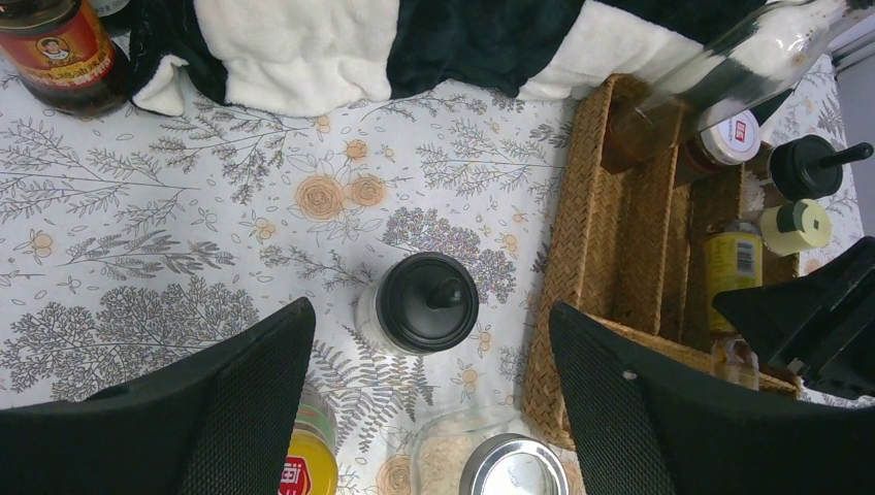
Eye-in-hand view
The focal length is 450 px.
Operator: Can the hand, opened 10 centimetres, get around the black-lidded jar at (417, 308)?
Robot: yep
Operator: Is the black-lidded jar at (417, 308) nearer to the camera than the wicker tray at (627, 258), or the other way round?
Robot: the black-lidded jar
